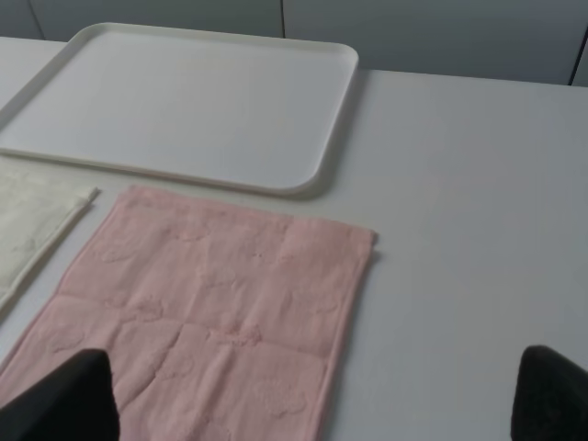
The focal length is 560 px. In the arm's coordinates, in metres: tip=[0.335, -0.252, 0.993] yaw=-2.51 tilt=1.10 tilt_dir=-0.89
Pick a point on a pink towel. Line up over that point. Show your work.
Pink towel: at (207, 322)
Where the gripper would land: below the picture
Offset right in the picture ≈ -0.083 m
Offset up in the picture ≈ 0.163 m
Picture right, in the arm's axes = (cos(yaw), sin(yaw)) = (cos(-2.51), sin(-2.51)) = (-0.807, -0.590)
Picture up, in the arm's axes = (-sin(yaw), cos(yaw)) = (0.590, -0.807)
Move = offset right × picture right + offset up × picture up = -0.083 × (-0.807, -0.590) + 0.163 × (0.590, -0.807) = (0.163, -0.083) m
Target = tip + move = (0.335, -0.252) + (0.163, -0.083) = (0.498, -0.335) m
Length of the move = √(0.163² + (-0.083)²) = 0.183 m
Lined up already (within 0.02 m)? 0.183 ≥ 0.02, so no
